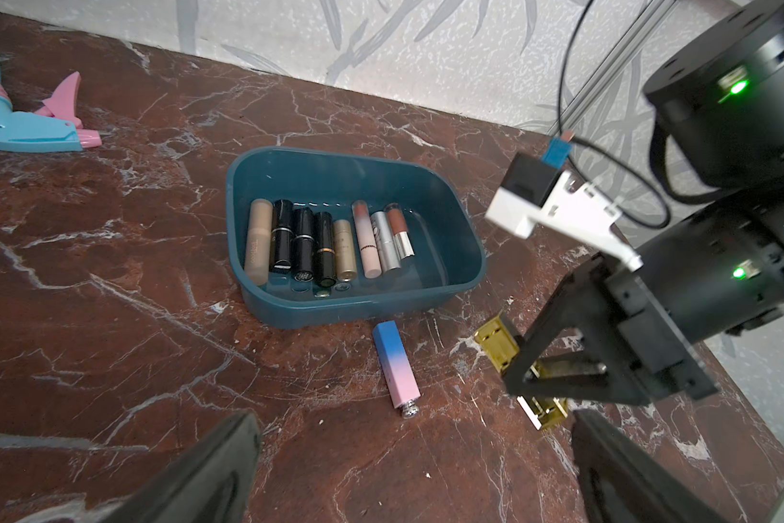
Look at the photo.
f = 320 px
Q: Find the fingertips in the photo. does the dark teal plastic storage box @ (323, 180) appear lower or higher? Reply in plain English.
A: In the photo, the dark teal plastic storage box @ (323, 180) appears higher than the fingertips.
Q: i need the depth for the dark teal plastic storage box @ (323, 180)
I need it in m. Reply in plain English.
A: Depth: 0.357 m.
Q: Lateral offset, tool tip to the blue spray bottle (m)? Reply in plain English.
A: 0.321 m to the left, roughly.
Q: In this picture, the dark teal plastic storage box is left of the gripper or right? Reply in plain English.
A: Left.
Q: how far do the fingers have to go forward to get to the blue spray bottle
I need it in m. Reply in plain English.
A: Roughly 0.228 m ahead of the tips.
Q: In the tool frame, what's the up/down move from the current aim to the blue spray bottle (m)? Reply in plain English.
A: Should be 0.044 m up.
